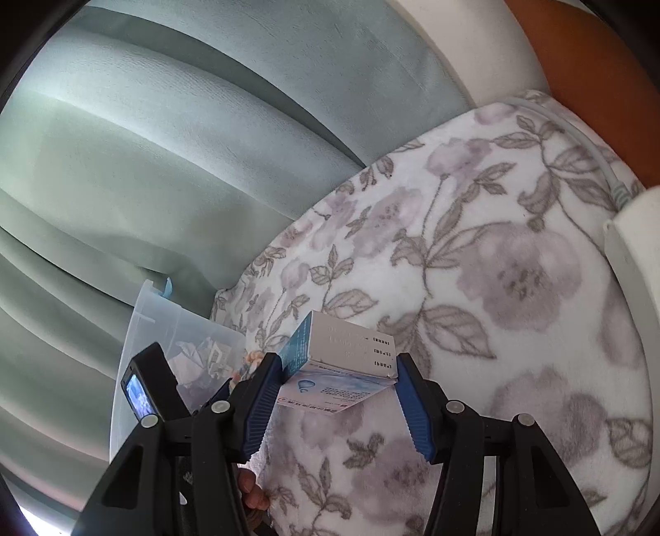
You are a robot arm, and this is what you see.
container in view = yes
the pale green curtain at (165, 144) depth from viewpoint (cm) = 17.6
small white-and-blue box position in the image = (342, 355)
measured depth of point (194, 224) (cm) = 29.7
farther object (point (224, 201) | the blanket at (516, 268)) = point (224, 201)
